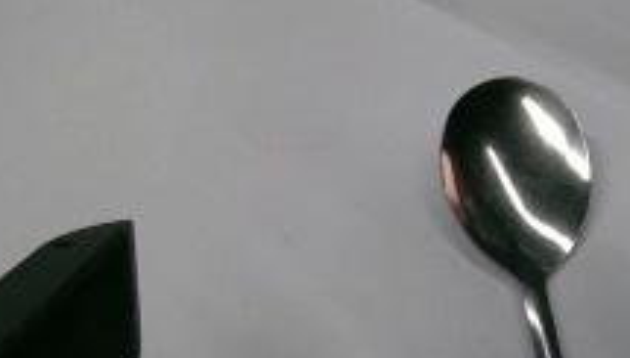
> Can you tell how far the spot at (353, 259) is from the camera? A rough figure will do. Reply in plain English.
About 155 millimeters from the camera.
> Taking 400 millimeters as the threshold, is the spot at (300, 289) beyond it from the camera?
No
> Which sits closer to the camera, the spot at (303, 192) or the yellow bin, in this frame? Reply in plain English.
I don't see a yellow bin.
> What's the range from the camera to the metal spoon? A rough figure will do. Reply in plain English.
Roughly 149 millimeters.
